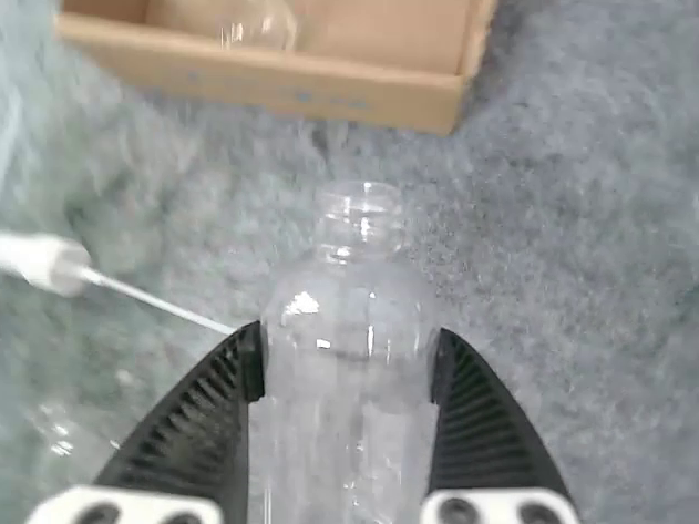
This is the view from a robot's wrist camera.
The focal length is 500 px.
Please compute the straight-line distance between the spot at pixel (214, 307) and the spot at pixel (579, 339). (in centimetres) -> Roughly 16.2 cm.
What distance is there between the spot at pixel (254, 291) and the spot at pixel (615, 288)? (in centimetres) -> Around 15.7 cm, point to point.
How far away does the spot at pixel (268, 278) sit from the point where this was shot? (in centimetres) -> The depth is 23.0 cm.
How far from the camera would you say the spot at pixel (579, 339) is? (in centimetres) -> Looks like 20.9 cm.
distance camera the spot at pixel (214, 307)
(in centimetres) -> Close to 23.3 cm.
